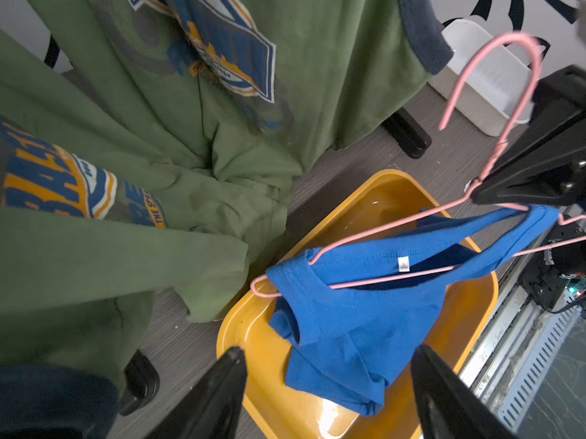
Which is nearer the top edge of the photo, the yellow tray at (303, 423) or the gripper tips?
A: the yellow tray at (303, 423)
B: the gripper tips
B
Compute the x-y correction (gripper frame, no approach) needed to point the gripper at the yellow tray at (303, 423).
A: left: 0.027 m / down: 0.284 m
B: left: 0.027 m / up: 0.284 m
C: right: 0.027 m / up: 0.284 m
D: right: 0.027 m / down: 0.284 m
A
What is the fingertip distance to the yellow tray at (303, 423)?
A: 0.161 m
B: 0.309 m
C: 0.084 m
B
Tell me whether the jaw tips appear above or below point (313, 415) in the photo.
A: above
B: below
A
